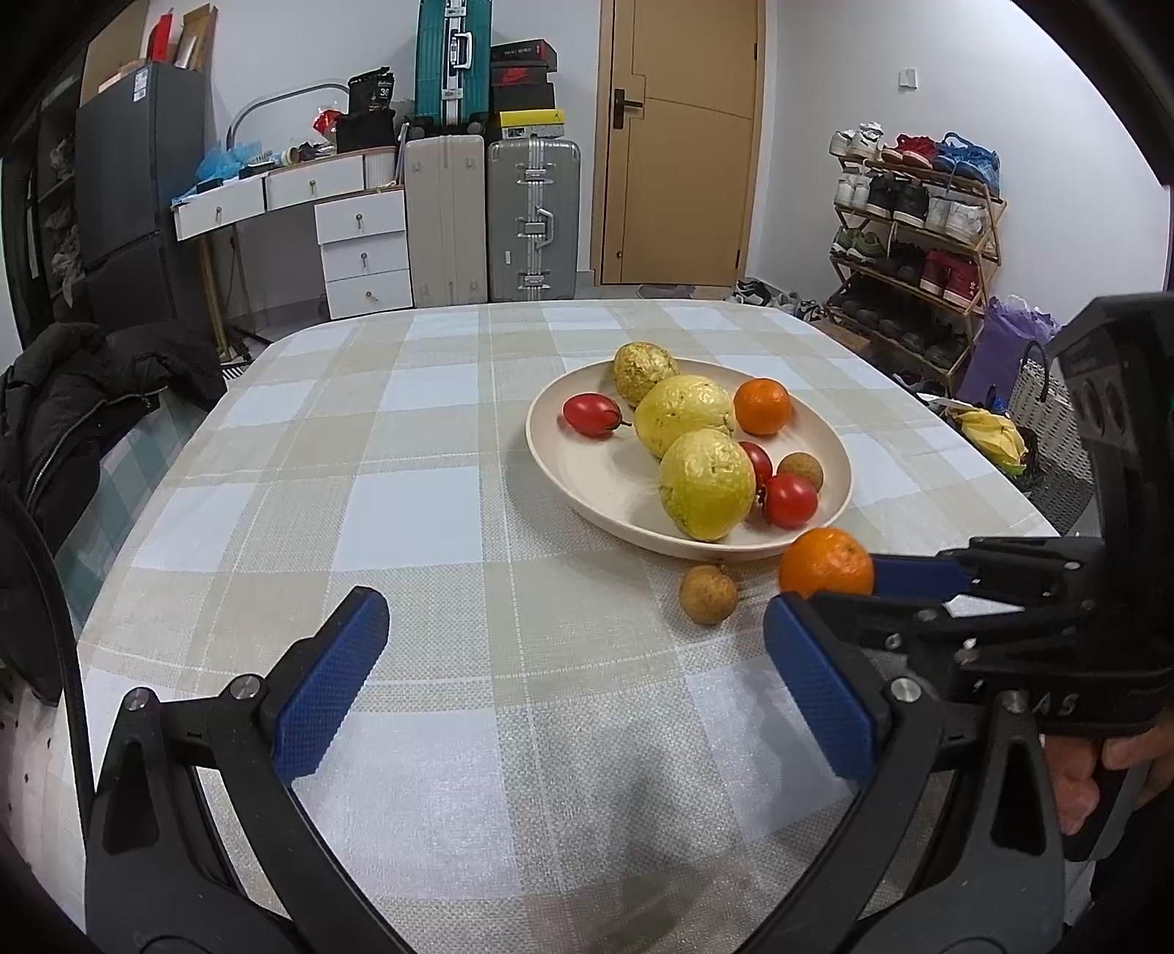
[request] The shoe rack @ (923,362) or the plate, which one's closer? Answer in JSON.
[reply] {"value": "plate"}
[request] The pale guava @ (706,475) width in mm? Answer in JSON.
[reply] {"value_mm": 55}
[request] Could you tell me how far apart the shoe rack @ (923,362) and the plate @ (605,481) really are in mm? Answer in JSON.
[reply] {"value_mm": 1851}
